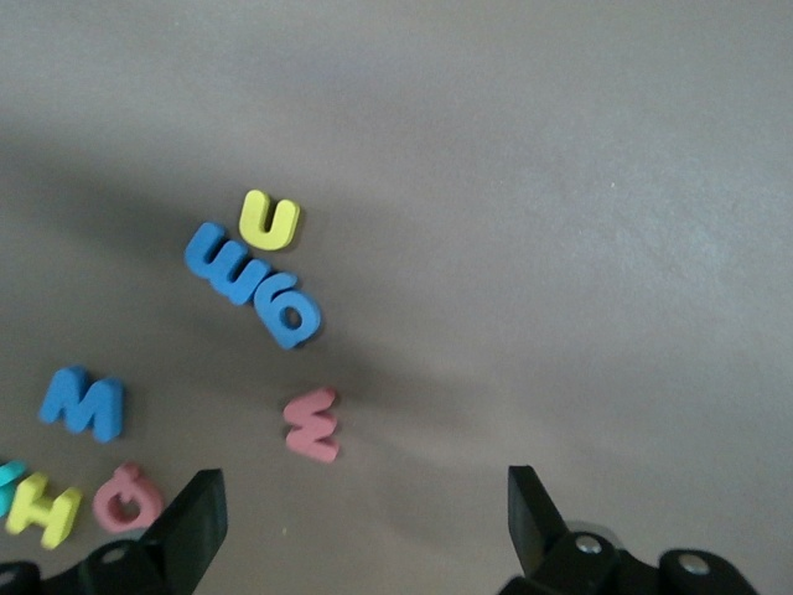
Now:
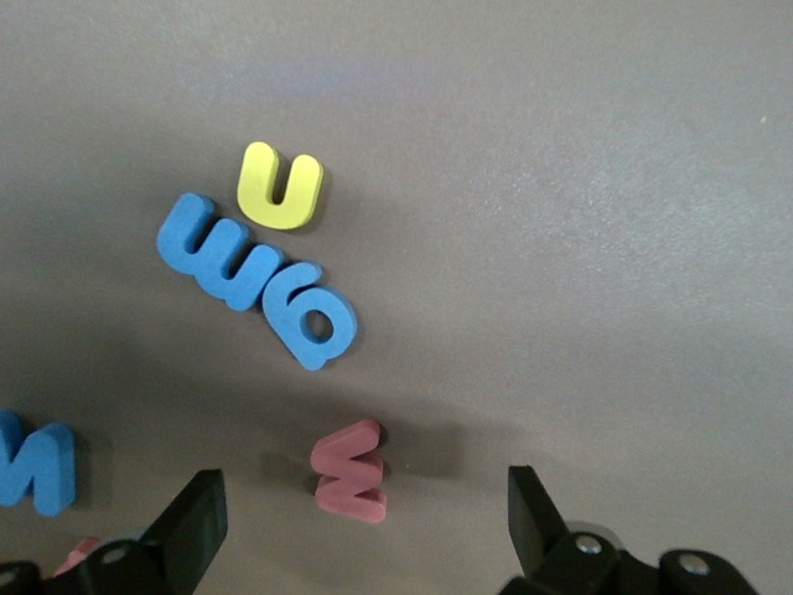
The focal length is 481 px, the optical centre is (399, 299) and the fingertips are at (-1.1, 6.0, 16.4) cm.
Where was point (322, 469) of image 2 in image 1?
[291, 420]
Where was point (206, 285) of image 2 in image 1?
[216, 286]
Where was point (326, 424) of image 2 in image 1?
[296, 388]
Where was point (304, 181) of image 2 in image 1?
[284, 218]
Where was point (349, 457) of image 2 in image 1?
[311, 412]
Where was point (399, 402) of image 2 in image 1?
[351, 374]
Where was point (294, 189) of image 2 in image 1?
[277, 222]
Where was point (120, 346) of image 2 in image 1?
[156, 325]
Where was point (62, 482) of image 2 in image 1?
[113, 419]
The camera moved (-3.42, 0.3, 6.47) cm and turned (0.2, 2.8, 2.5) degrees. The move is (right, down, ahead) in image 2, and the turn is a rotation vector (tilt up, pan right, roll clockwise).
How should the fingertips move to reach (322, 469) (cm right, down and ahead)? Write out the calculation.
In image 1: (291, 420)
Lens distortion: small
With the camera's turn undone = (291, 420) rotated by (-0.2, -2.8, -2.5) degrees = (271, 428)
Parallax in x = 271 - 322 = -51 px
Pixels from centre = 271 - 399 = -128 px
Depth = (focal length * move right - pixels from centre * move ahead) / parallax = (481 * (-3.42) - (-128) * 6.47) / (-51) = (-1645.02 - (-828.16)) / (-51) = -816.86 / (-51) = 16.0 cm
Right of the camera = (x - centre x) * depth / focal length = (322 - 399) * 16.0 / 481 = -2.6 cm
Down from the camera = (y - centre y) * depth / focal length = (469 - 299) * 16.0 / 481 = 5.7 cm
Offset = (right, down, depth) - fingertips = (-2.6, 5.7, 16.0) - (-1.1, 6.0, 16.4) = (-1.5, -0.3, -0.4) cm
If I closed now, would that point be between the fingertips? yes
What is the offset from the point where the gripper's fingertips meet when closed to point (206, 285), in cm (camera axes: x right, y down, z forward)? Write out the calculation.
In image 1: (216, 286)
Lens distortion: small
With the camera's turn undone = (216, 286) rotated by (-0.2, -2.8, -2.5) degrees = (188, 296)
Parallax in x = 188 - 206 = -18 px
Pixels from centre = 188 - 399 = -211 px
Depth = (focal length * move right - pixels from centre * move ahead) / parallax = (481 * (-3.42) - (-211) * 6.47) / (-18) = (-1645.02 - (-1365.17)) / (-18) = -279.85 / (-18) = 15.5 cm
Right of the camera = (x - centre x) * depth / focal length = (206 - 399) * 15.5 / 481 = -6.2 cm
Down from the camera = (y - centre y) * depth / focal length = (285 - 299) * 15.5 / 481 = -0.5 cm
Offset = (right, down, depth) - fingertips = (-6.2, -0.5, 15.5) - (-1.1, 6.0, 16.4) = (-5.1, -6.5, -0.9) cm
If I closed now, would that point be between the fingertips? no
